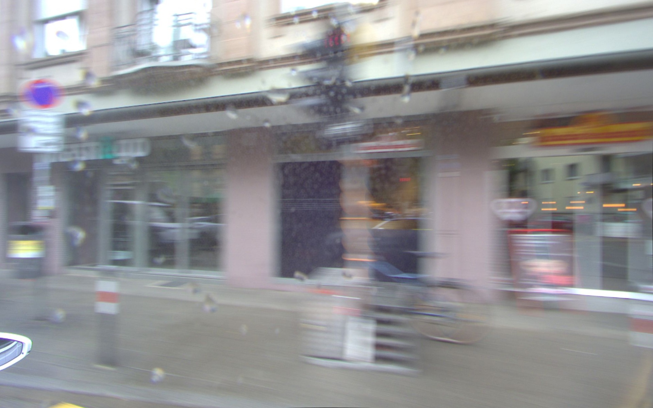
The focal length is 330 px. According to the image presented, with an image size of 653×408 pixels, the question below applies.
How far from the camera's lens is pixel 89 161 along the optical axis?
7.69 metres

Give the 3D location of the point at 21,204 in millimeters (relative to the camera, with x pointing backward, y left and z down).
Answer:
(-8883, 8121, -140)

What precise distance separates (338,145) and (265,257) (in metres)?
3.59

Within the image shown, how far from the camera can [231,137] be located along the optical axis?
21.6 ft

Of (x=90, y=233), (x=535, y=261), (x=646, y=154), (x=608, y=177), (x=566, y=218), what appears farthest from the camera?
(x=566, y=218)

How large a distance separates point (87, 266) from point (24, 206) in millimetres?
2911

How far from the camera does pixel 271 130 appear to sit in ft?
20.7

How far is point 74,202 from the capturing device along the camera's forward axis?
8.03 meters

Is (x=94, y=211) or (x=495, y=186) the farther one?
(x=94, y=211)

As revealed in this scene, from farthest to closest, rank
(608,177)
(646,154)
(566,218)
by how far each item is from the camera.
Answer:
(566,218)
(608,177)
(646,154)

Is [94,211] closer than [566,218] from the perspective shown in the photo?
Yes

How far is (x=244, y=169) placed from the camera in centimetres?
647

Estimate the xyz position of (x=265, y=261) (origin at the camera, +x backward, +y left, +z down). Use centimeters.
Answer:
(-629, 116, 94)

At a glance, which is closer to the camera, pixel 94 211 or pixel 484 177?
pixel 484 177

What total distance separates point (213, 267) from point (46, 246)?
504 cm

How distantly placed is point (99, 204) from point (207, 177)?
4.34 meters

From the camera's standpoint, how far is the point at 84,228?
833 cm

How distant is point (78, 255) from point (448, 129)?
8782 millimetres

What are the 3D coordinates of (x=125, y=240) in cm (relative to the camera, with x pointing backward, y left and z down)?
(-838, 505, 74)

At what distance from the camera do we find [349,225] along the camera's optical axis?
5.96 meters

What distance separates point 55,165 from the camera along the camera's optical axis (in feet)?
26.0

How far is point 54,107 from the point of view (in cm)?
462

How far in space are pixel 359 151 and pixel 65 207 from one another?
26.1 feet
